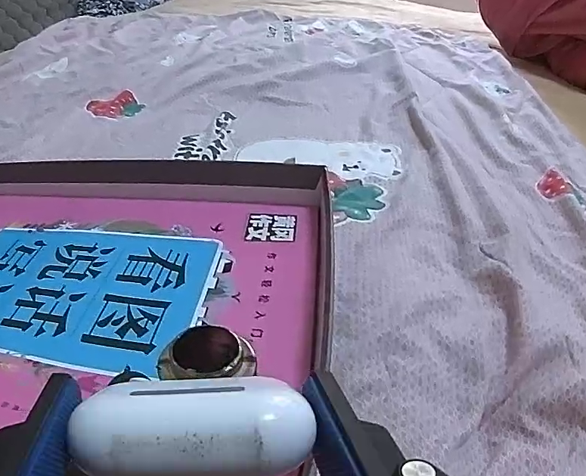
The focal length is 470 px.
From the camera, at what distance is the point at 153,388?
0.101m

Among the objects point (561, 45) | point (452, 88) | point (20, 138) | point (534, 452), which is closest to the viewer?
point (534, 452)

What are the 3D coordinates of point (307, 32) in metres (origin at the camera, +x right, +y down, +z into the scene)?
(0.040, -0.376, 0.801)

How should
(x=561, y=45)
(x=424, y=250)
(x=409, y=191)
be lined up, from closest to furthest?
1. (x=424, y=250)
2. (x=409, y=191)
3. (x=561, y=45)

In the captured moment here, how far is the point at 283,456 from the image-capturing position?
0.092 m

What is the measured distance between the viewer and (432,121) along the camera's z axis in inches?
18.56

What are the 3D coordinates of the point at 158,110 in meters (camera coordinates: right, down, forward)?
(-0.146, -0.145, 0.490)

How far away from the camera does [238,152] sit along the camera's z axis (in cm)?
41.3

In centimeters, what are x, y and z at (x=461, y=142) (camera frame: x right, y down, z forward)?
(17.3, -9.5, 44.1)

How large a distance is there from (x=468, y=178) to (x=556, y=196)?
0.086 metres

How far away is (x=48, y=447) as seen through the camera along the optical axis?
0.078 m

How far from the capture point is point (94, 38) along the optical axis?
74.5cm

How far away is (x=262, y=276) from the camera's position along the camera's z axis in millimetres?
256

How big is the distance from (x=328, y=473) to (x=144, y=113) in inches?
18.52

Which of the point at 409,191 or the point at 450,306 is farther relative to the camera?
the point at 409,191

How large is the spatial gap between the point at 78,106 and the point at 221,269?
371mm

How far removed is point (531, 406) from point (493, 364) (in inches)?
1.20

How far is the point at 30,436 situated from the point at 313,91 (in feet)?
1.701

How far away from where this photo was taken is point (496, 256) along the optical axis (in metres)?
0.282

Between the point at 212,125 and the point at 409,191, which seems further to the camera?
the point at 212,125

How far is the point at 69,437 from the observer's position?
0.088m

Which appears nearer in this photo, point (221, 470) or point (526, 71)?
point (221, 470)

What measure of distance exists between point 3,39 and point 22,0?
0.154m
